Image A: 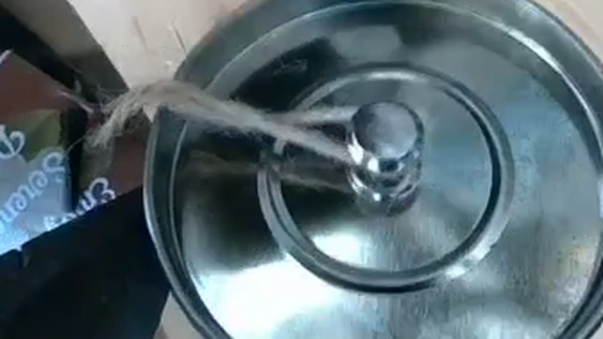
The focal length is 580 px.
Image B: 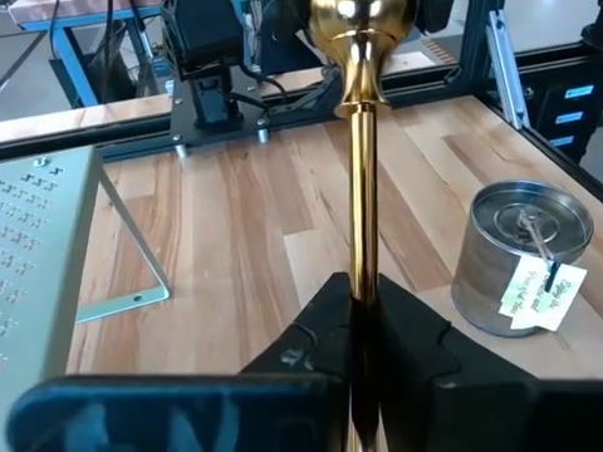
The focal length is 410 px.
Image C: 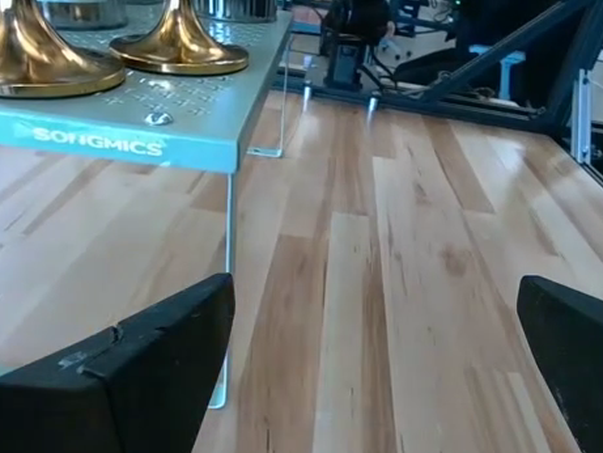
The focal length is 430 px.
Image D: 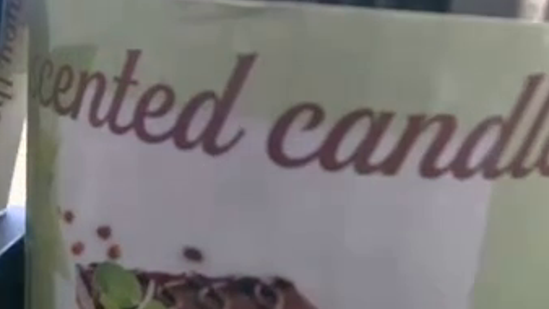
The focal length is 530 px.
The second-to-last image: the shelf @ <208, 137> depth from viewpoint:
146 mm.
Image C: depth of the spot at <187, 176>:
436 mm.
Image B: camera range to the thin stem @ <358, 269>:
92 mm.
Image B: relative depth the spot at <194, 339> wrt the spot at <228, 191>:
-143 mm.
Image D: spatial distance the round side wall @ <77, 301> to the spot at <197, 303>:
16 mm.
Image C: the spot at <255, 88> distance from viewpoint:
196 mm.
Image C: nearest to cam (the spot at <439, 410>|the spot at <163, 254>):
The spot at <439, 410>.
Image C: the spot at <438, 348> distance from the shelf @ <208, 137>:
213 mm.
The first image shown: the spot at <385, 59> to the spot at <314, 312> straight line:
45 mm.
